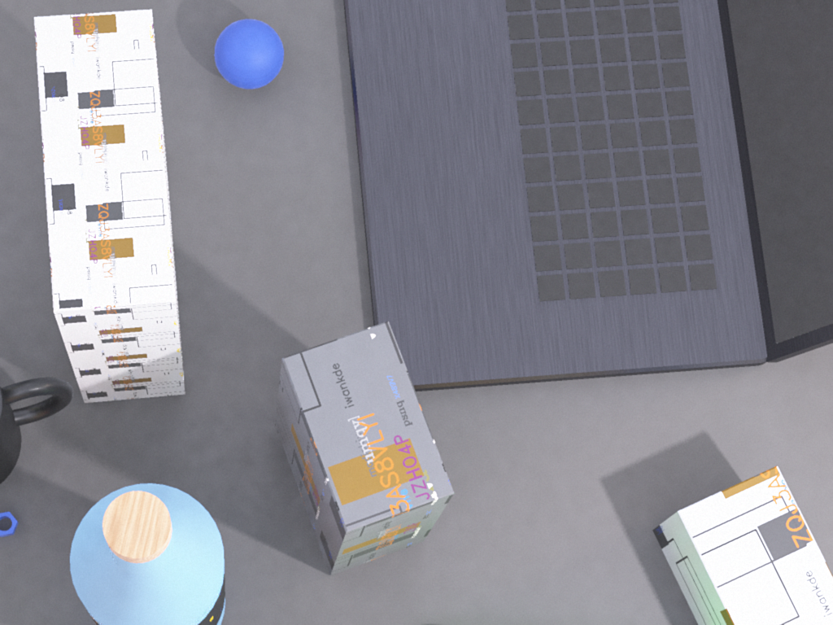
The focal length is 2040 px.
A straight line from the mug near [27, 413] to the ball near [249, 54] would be 0.25 metres long.
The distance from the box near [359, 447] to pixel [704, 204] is 0.34 metres.
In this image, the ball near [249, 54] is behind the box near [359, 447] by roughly 0.19 metres.
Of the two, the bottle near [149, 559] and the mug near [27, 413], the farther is the mug.
